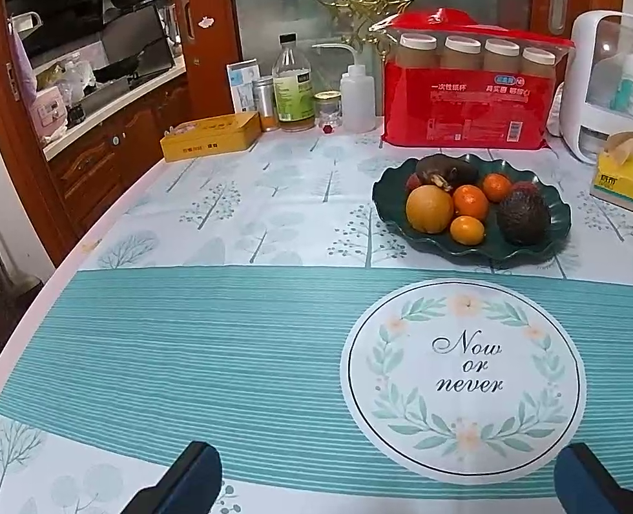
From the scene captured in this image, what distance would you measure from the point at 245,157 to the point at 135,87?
1494mm

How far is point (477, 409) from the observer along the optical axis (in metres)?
0.258

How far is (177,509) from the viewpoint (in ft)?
0.258

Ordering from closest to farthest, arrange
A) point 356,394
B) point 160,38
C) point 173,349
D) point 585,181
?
point 356,394
point 173,349
point 585,181
point 160,38

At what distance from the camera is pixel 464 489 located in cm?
21.1

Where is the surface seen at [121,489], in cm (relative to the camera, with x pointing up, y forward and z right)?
(-16.6, 24.2, -16.0)

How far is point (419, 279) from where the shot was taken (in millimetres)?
378

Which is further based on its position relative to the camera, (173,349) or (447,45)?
(447,45)

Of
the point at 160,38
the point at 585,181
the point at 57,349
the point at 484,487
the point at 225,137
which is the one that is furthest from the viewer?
the point at 160,38

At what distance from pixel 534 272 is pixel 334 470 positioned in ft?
0.926

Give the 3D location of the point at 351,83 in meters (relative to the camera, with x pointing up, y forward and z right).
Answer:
(0.315, 0.670, 0.050)

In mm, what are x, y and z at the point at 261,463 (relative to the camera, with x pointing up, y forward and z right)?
(-141, 250, -43)

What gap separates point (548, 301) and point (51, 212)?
1.445m

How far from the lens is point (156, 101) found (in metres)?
1.814

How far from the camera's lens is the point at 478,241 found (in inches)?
15.46

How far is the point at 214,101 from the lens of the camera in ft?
2.788

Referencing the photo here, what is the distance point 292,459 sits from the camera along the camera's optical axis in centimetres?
24.9

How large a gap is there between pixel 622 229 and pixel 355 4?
0.642 metres

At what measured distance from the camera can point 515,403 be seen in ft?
0.836

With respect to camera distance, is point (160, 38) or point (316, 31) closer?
point (316, 31)

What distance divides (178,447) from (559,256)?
1.381 feet

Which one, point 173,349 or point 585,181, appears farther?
point 585,181

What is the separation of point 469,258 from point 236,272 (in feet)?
0.812
